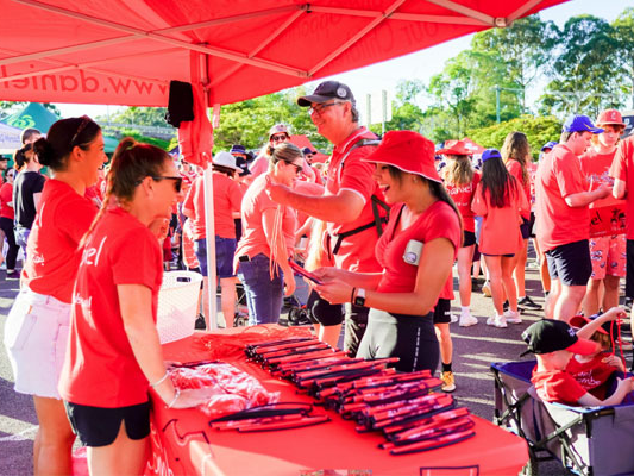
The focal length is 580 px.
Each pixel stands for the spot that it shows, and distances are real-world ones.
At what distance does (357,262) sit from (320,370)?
101 centimetres

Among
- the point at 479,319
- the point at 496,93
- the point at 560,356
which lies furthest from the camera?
the point at 496,93

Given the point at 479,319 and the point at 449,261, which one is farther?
the point at 479,319

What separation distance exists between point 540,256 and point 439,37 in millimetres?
5787

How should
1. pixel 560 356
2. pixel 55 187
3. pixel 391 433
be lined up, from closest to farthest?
1. pixel 391 433
2. pixel 55 187
3. pixel 560 356

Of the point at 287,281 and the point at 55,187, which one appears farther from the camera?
the point at 287,281

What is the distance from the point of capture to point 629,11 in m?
63.0

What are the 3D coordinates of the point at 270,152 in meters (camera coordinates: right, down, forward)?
(-0.33, -0.61, 4.16)

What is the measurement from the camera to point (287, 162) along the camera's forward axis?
3.88 metres

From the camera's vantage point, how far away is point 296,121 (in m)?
34.7

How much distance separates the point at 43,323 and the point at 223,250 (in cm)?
380

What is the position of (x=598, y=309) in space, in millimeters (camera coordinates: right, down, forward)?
(2995, 765, 6141)

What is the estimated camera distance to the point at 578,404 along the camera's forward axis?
9.91 feet

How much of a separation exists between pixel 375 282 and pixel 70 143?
1.53 meters

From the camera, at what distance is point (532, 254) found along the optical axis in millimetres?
13342

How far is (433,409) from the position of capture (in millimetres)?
1687

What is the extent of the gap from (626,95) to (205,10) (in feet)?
222

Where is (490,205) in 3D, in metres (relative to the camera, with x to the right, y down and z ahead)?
(1.93, -0.36, 6.42)

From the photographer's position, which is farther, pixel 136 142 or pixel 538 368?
pixel 538 368

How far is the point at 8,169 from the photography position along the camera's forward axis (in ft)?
42.6

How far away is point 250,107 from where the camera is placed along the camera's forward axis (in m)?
34.8

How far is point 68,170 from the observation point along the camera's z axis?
2.60 m

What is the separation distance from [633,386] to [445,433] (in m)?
2.07
